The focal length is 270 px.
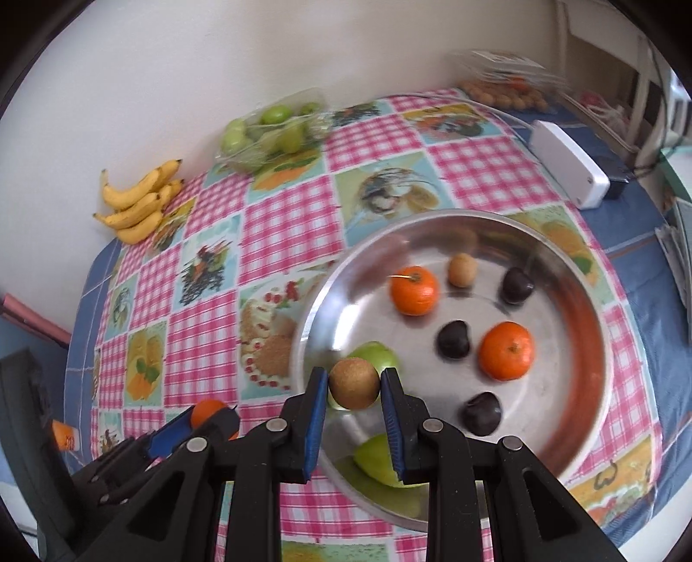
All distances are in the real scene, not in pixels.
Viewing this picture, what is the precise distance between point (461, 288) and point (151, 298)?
41.6 centimetres

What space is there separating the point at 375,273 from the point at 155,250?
0.402 meters

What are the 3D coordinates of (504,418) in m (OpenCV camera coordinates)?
(0.111, 0.082, 0.156)

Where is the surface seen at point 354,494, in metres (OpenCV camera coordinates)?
(0.002, 0.119, 0.136)

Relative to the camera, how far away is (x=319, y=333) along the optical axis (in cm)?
19.9

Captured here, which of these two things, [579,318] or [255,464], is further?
[579,318]

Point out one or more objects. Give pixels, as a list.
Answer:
- tray (603, 389)

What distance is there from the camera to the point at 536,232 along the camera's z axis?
16.7cm

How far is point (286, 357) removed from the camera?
224 millimetres

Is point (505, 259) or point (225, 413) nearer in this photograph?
point (225, 413)

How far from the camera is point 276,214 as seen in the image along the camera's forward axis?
0.301m

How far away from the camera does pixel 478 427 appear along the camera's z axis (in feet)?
0.467

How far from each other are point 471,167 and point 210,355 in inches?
13.88

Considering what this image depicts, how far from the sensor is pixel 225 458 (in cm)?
6.7

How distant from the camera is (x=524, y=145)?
0.801 feet

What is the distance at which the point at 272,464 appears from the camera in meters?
0.063

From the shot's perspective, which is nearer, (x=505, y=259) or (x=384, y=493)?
(x=384, y=493)

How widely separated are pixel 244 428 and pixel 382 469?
0.134m
